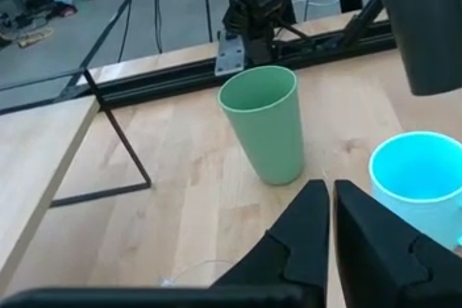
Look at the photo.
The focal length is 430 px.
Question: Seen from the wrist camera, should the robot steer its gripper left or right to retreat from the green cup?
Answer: right

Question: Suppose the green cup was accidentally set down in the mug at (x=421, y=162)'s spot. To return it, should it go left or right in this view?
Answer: left

